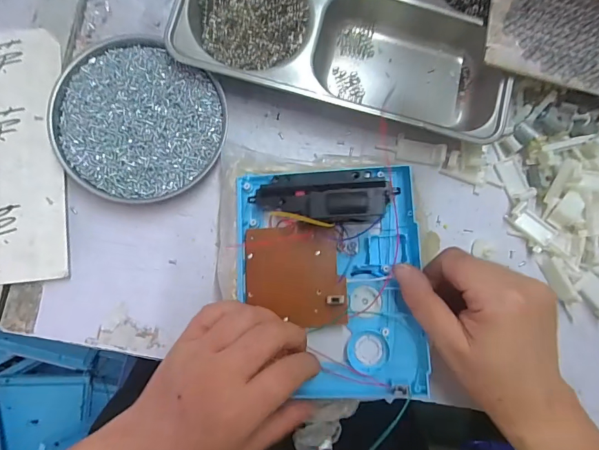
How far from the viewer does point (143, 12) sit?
0.338m

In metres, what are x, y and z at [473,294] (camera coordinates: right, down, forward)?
(0.105, 0.042, 0.235)

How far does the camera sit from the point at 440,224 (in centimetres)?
34.9

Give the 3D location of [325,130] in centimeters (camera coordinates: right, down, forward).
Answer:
(2.4, -8.6, 35.2)

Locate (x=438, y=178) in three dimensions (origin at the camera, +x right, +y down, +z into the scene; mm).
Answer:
(126, -42, 354)

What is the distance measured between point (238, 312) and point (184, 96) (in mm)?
187

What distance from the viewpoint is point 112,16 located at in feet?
1.135

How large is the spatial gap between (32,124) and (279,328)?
0.267 m

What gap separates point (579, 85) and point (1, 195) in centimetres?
48.3

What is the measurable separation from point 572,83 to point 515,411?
265mm

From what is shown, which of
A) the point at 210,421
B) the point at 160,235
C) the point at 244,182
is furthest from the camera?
the point at 160,235

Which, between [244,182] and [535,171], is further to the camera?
[535,171]

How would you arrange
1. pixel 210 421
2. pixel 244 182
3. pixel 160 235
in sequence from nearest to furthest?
pixel 210 421 → pixel 244 182 → pixel 160 235

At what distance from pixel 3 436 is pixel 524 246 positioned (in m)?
0.741

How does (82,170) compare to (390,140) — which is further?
(390,140)

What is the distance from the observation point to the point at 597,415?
34.1cm

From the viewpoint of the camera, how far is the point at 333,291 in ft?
0.927

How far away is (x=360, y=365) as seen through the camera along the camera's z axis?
28.0 cm

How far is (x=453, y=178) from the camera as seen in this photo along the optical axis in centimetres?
35.3

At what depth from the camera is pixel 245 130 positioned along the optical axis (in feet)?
1.119

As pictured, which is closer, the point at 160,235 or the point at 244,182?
the point at 244,182

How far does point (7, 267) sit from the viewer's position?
313 mm

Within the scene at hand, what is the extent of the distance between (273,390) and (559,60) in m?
0.339
